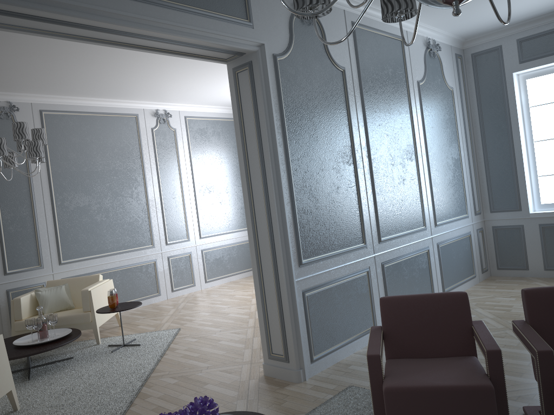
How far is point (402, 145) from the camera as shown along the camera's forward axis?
437 centimetres

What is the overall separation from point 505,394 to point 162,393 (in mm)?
2186

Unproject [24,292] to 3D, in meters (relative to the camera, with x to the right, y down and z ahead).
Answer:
(-2.81, 1.04, 5.34)

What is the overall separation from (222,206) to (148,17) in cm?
508

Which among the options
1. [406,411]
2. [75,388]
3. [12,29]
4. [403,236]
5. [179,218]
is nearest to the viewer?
[406,411]

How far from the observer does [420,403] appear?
2.01 metres

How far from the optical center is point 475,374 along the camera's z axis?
2.08 metres

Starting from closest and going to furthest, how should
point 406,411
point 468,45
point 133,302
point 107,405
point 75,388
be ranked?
point 406,411
point 107,405
point 75,388
point 133,302
point 468,45

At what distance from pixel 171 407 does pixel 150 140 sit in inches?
172

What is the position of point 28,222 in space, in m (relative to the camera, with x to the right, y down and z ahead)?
(-2.82, 0.26, 5.43)

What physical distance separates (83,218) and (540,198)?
17.5ft

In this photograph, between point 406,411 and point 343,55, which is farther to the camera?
point 343,55

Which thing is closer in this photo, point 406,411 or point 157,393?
point 406,411

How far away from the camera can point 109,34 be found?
2520 millimetres

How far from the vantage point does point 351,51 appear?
12.8 feet

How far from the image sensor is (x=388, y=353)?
2489 mm

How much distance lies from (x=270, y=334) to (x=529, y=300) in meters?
1.65

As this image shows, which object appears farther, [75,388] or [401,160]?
[401,160]

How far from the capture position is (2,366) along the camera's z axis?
10.4 ft

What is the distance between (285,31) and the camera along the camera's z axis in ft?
10.9

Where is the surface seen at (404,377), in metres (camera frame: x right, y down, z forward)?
(0.57, 0.79, 2.13)

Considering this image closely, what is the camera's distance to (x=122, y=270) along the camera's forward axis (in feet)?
20.3

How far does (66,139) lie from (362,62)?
3767mm
